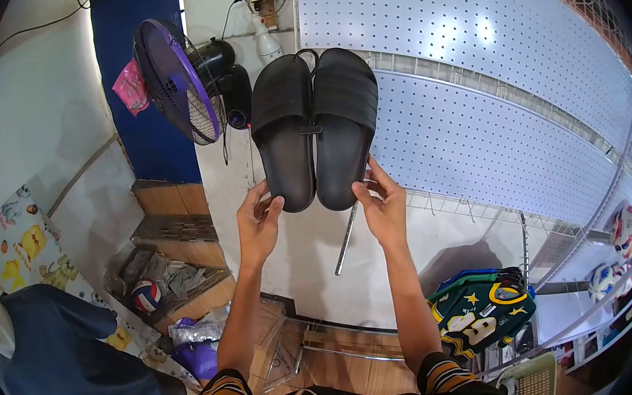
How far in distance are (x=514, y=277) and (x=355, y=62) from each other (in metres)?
0.876

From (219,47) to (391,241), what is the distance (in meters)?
0.633

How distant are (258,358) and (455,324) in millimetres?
1059

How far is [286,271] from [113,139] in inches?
53.11

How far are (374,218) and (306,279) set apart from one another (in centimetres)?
95.0

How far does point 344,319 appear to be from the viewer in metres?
1.358

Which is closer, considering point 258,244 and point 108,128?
point 258,244

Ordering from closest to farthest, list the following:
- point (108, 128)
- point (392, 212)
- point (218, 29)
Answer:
point (392, 212)
point (218, 29)
point (108, 128)

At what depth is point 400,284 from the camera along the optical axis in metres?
0.344

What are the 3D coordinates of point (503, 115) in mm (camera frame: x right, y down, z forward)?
(452, -196, 400)

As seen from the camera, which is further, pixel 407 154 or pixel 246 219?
pixel 407 154

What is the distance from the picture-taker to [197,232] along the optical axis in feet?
3.993

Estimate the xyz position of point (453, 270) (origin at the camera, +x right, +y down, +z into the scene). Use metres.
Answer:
(0.803, 0.419, 1.141)

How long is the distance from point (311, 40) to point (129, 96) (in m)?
0.445

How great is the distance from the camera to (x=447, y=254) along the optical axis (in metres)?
1.070

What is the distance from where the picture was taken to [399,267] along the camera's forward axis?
1.122 feet

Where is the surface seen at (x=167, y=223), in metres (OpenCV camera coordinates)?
(-0.979, 0.176, 1.320)

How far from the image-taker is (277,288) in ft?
4.373

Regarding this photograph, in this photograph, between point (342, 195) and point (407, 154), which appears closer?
point (342, 195)

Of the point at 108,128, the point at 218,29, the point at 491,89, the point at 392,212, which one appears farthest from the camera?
the point at 108,128

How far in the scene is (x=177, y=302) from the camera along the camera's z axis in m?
1.116

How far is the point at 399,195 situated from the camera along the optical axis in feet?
1.185

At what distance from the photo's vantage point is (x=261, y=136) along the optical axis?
380 mm
